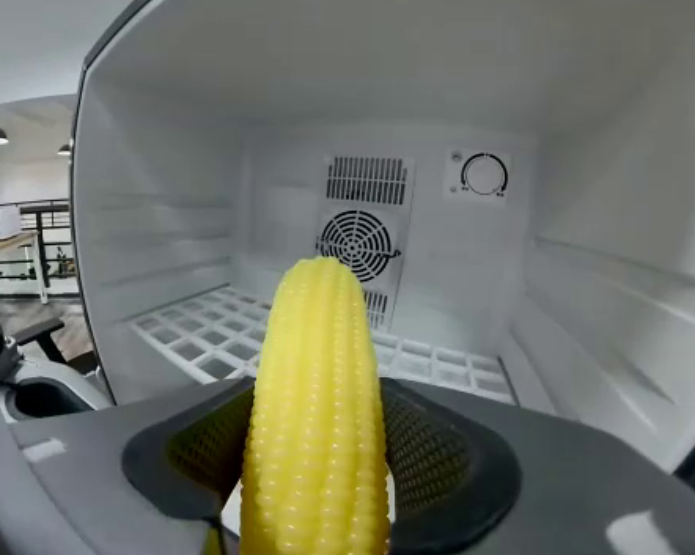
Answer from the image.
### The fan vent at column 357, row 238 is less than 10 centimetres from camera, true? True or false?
false

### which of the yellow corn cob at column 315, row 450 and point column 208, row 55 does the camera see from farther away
point column 208, row 55

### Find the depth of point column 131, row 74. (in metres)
0.104 metres

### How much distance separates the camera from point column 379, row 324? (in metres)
0.284 metres

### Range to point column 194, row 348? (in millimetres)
179 millimetres

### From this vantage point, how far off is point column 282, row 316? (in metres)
0.100 metres

